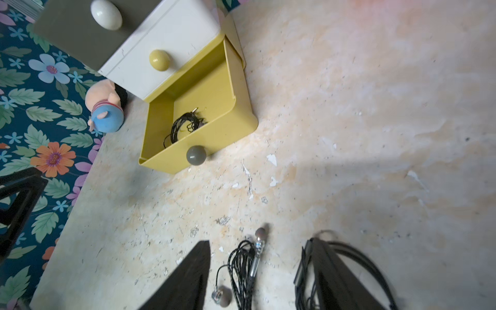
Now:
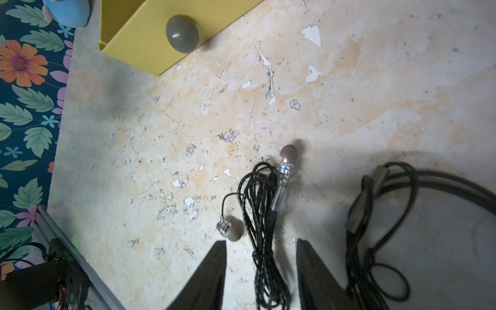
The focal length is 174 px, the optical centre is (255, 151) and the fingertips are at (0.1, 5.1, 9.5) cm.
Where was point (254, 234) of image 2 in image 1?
[239, 296]
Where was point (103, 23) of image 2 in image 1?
[144, 145]
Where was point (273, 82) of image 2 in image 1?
[251, 185]
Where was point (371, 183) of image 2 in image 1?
[304, 253]
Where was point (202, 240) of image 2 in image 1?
out of view
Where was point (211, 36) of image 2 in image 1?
[214, 152]
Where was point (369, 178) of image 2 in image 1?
[304, 250]
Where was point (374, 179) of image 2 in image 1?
[305, 250]
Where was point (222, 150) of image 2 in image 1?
[218, 231]
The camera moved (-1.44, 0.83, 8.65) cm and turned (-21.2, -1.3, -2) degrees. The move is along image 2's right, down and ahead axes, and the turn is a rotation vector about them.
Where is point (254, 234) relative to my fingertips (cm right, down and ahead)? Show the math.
Same point in image 1: (239, 296)
Lens distortion: small, but non-square pixels can throw off triangulation
Depth by eye ≈ 12.6 cm
Right of the camera ≈ -0.1 cm
Down from the camera ≈ 5.6 cm
Offset = (right, down, depth) - fingertips = (-0.1, 5.6, 12.6) - (0.1, 5.1, 9.5) = (-0.2, 0.5, 3.1) cm
Between the fingers? no
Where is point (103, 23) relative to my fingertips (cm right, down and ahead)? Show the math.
Same point in image 1: (144, 145)
Lens distortion: small, but non-square pixels can throw off triangulation
Depth by eye ≈ 19.1 cm
Right of the camera ≈ -16.9 cm
Down from the camera ≈ -13.1 cm
Offset = (right, down, depth) - fingertips = (-16.9, -13.1, 19.1) - (0.1, 5.1, 9.5) = (-17.0, -18.2, 9.6) cm
Between the fingers? no
